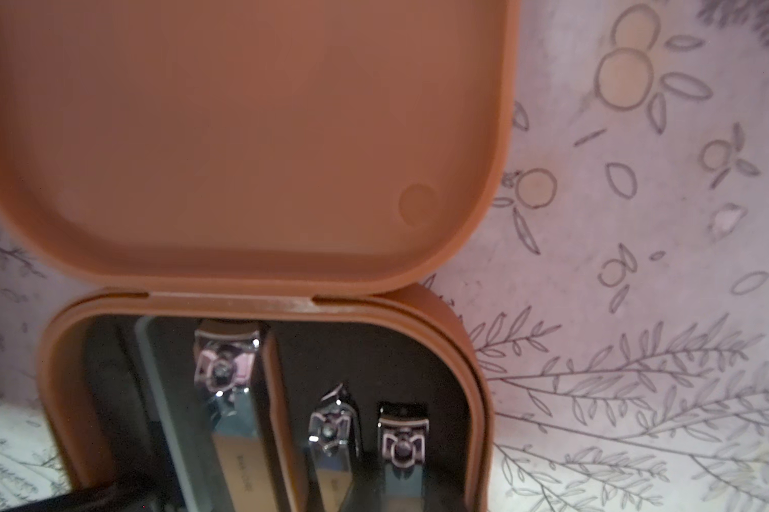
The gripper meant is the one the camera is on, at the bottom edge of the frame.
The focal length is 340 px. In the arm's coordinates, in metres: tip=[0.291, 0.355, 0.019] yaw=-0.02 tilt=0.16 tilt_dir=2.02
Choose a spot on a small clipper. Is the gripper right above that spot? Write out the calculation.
Small clipper: at (332, 428)
Spot straight below the gripper: (402, 494)
Gap right in the picture: about -0.017 m
Gap up in the picture: about 0.021 m
Picture right, in the arm's axes = (cos(yaw), sin(yaw)) = (cos(-0.02), sin(-0.02)) = (1.000, -0.020)
Picture up, in the arm's axes = (-sin(yaw), cos(yaw)) = (0.020, 1.000)
Move = gap right * picture right + gap up * picture up = -0.017 * (1.000, -0.020) + 0.021 * (0.020, 1.000) = (-0.017, 0.021) m
Goal = tip + move = (0.291, 0.355) + (-0.017, 0.021) = (0.274, 0.376) m
Distance to move = sqrt((-0.017)^2 + 0.021^2) = 0.027 m
Lined up (within 0.02 m)? 0.027 >= 0.02, so no
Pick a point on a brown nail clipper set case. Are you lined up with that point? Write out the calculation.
Brown nail clipper set case: at (248, 159)
Spot straight below the gripper: (402, 494)
Gap right in the picture: about -0.033 m
Gap up in the picture: about 0.081 m
Picture right, in the arm's axes = (cos(yaw), sin(yaw)) = (cos(-0.02), sin(-0.02)) = (1.000, -0.020)
Picture up, in the arm's axes = (-sin(yaw), cos(yaw)) = (0.020, 1.000)
Move = gap right * picture right + gap up * picture up = -0.033 * (1.000, -0.020) + 0.081 * (0.020, 1.000) = (-0.031, 0.082) m
Goal = tip + move = (0.291, 0.355) + (-0.031, 0.082) = (0.260, 0.437) m
Distance to move = sqrt((-0.031)^2 + 0.082^2) = 0.088 m
Lined up (within 0.02 m)? 0.088 >= 0.02, so no
